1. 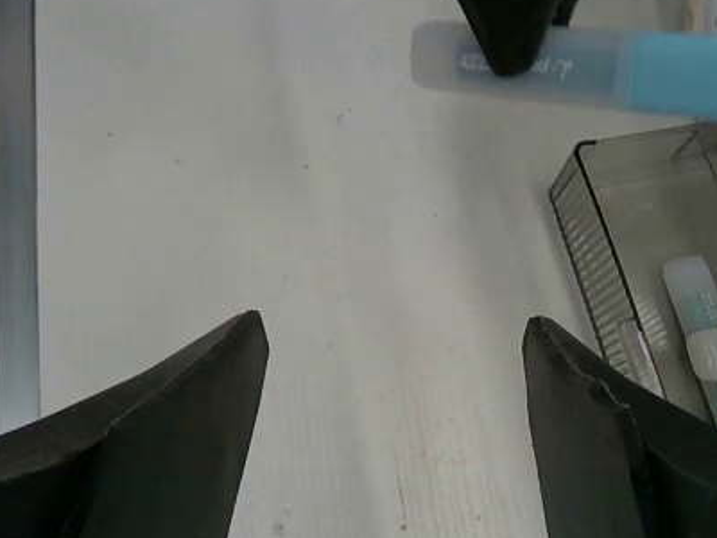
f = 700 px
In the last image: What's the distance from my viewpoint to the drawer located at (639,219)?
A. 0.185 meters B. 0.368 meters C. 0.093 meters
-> B
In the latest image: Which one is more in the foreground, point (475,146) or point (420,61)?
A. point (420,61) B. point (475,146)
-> A
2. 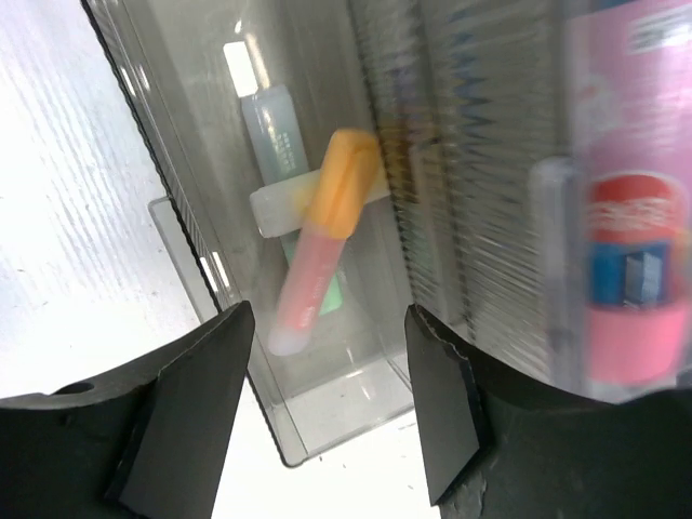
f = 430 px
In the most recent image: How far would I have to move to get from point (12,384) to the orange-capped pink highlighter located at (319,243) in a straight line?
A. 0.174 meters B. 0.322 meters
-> A
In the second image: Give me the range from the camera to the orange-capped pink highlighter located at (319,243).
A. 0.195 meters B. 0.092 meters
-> A
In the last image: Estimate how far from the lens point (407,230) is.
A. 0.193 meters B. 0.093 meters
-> A
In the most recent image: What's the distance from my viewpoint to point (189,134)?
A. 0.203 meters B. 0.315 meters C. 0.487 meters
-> A
